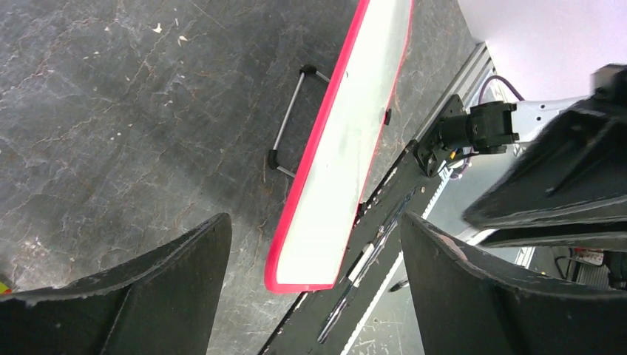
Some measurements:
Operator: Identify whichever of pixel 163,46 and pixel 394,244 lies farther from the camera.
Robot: pixel 394,244
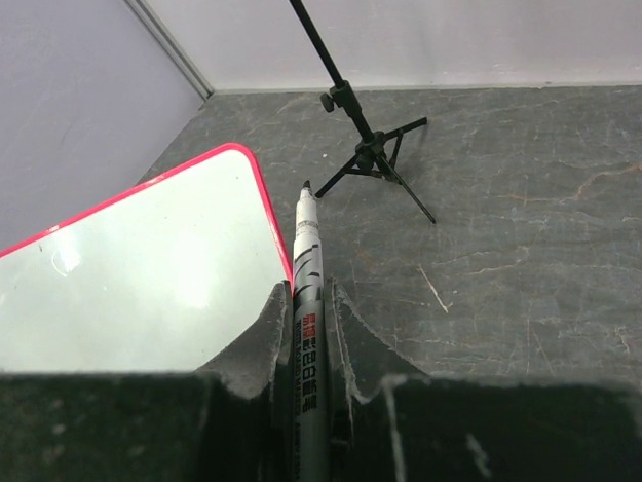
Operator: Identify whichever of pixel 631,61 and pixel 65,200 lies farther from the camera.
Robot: pixel 65,200
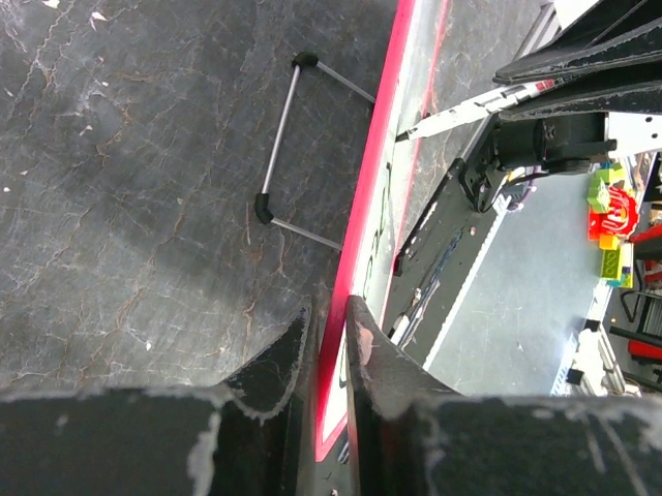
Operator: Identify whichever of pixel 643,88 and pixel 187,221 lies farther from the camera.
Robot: pixel 187,221
